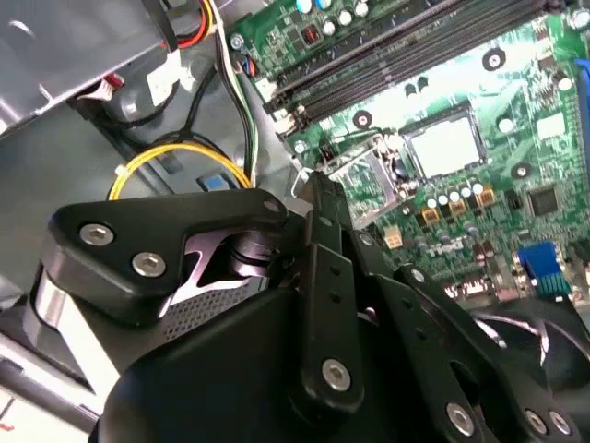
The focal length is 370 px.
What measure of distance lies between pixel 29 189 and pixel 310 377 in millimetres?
210

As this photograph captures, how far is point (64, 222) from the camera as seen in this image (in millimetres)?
72

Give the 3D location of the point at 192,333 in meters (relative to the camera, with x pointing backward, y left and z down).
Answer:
(-0.067, 0.019, 0.021)

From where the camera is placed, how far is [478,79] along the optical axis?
0.652 ft

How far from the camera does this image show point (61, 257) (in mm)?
68

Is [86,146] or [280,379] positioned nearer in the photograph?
[280,379]

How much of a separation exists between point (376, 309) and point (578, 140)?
0.198m

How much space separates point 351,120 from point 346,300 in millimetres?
162

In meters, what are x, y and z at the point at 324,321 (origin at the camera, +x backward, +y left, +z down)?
(-0.075, -0.006, 0.021)

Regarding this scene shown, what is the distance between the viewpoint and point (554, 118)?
20.4cm

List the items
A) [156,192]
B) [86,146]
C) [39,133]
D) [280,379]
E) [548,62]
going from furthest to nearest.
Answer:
[156,192]
[86,146]
[39,133]
[548,62]
[280,379]

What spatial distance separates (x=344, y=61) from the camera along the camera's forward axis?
0.197 m

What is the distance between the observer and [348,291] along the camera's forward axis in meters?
0.088

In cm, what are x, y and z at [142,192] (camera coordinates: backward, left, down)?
(-26.3, 11.0, -1.9)

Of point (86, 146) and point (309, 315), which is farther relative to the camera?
point (86, 146)

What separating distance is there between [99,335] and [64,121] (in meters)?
0.214

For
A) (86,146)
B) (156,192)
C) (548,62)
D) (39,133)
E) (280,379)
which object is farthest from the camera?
(156,192)

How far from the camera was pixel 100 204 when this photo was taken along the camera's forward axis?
0.267 ft

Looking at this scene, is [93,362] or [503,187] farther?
[503,187]

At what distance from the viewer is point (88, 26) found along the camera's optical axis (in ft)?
0.356

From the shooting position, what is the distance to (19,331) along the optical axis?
0.146 meters

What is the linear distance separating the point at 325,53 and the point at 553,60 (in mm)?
118

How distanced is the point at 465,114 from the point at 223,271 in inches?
6.71
